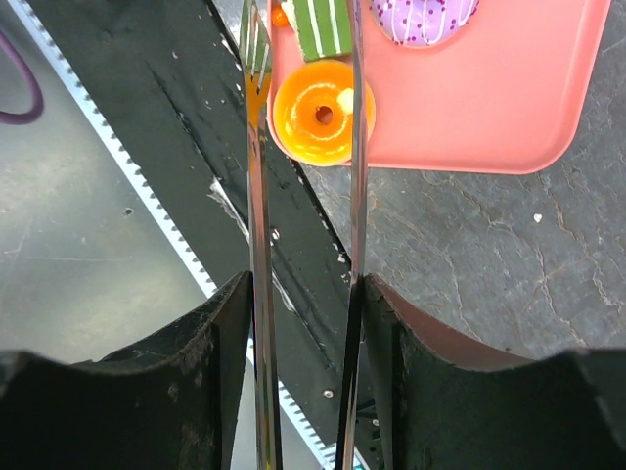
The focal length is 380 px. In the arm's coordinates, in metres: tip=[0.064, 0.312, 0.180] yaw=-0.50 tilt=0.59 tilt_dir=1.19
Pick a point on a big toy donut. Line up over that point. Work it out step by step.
Big toy donut: pixel (414, 23)
Going straight down, the gripper lands at: (323, 195)
Gap right in the picture ≈ 0.057 m
Gap up in the picture ≈ 0.117 m
Picture right, in the arm's axes = (cos(yaw), sin(yaw)) = (cos(-0.50), sin(-0.50)) = (0.878, -0.479)
Picture up, in the arm's axes = (-sin(yaw), cos(yaw)) = (0.479, 0.878)
Move = gap right × picture right + gap up × picture up = 0.057 × (0.878, -0.479) + 0.117 × (0.479, 0.878) = (0.106, 0.075) m
New position = tip + move = (0.064, 0.312) + (0.106, 0.075) = (0.170, 0.387) m
Distance to move = √(0.106² + 0.075²) = 0.130 m
Lined up before moving (within 0.02 m)? 0.130 ≥ 0.02, so no
